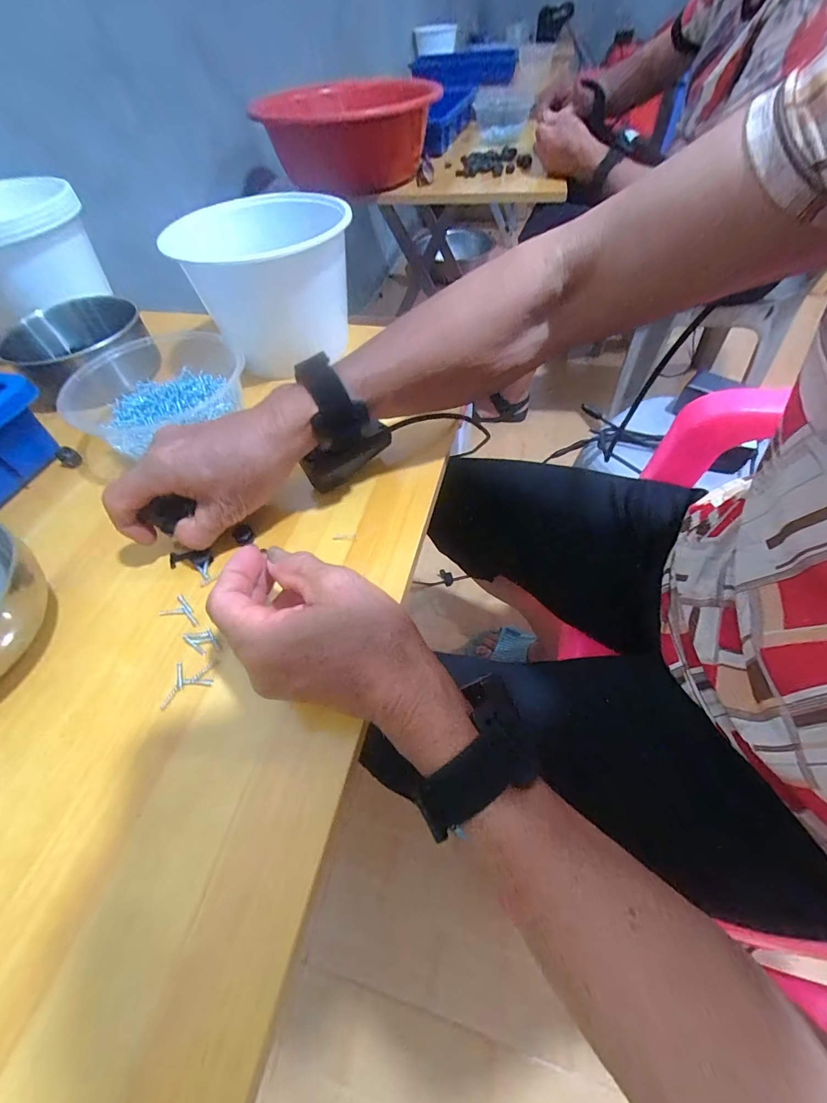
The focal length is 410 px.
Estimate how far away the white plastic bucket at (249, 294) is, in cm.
41.5
